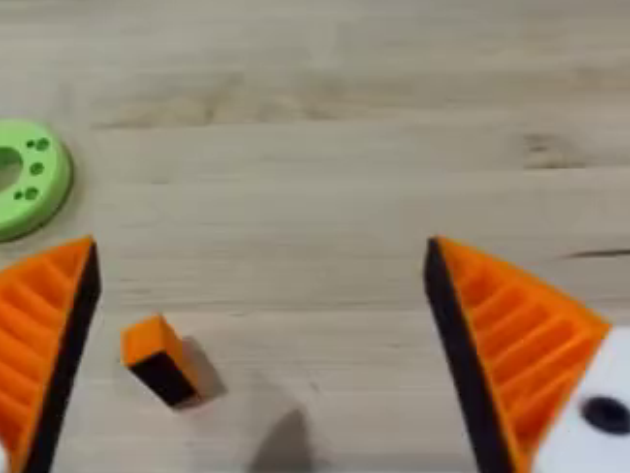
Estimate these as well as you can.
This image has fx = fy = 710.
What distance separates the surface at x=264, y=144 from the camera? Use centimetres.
47.5
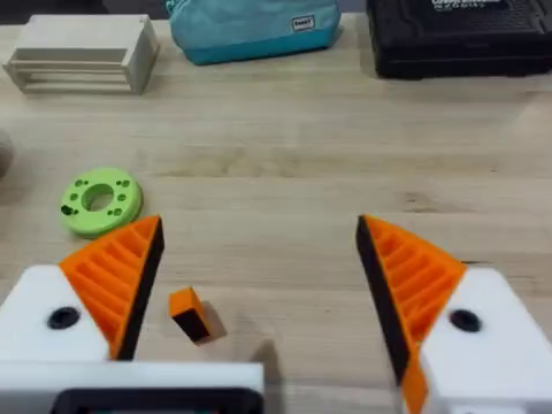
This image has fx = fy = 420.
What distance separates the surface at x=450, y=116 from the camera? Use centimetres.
53.6
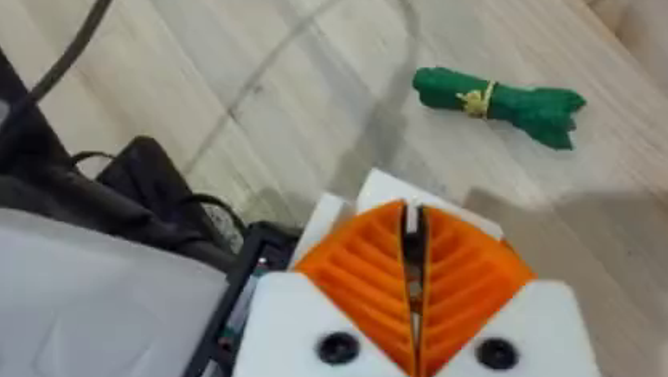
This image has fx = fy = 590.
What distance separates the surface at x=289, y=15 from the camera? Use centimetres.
42.3
